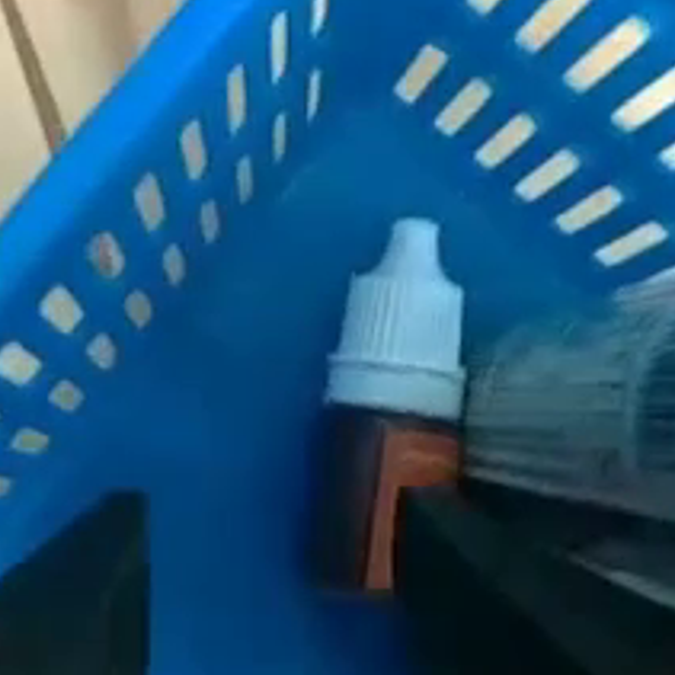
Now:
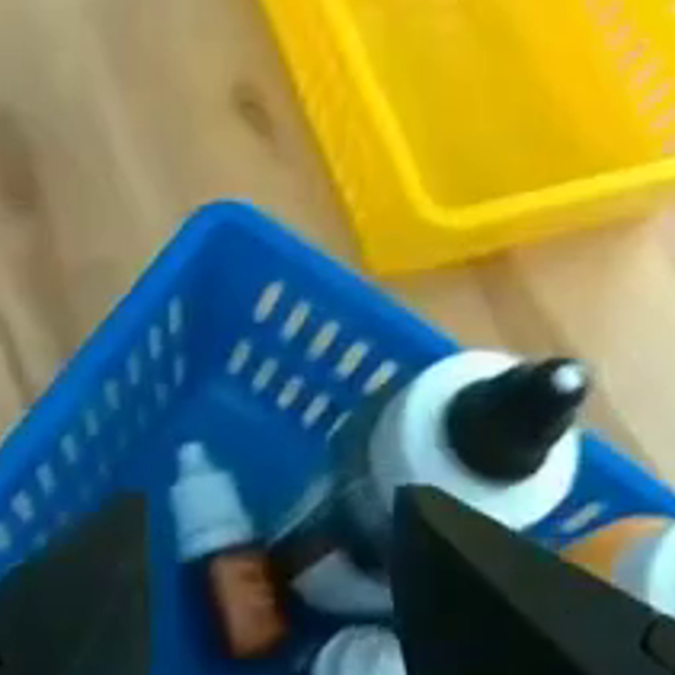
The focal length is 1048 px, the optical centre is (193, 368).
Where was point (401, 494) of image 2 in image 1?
on the gripper
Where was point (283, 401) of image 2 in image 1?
[488, 156]
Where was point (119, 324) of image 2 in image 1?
[217, 10]
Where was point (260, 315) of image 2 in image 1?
out of view
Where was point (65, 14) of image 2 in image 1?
out of view
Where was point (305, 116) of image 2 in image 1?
out of view
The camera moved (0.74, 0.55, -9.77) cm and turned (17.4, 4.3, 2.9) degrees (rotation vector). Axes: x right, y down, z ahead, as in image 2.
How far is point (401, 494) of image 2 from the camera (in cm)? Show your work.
Match in image 1: it moves with the camera, so can't triangulate
Estimated depth ≈ 10.5 cm
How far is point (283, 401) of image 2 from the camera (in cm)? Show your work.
Match in image 1: (488, 156)
Lens distortion: small
Corrected for the turn = (488, 156) rotated by (-17.4, -4.3, -2.9) degrees = (397, 466)
Shift in x = 397 - 283 = 114 px
Pixels from centre = 397 - 193 = 204 px
Depth = (focal length · move right - pixels from centre · move ahead) / shift = (1048 · 0.74 - 204 · (-9.77)) / 114 = (775.52 - (-1993.08)) / 114 = 2768.6 / 114 = 24.3 cm
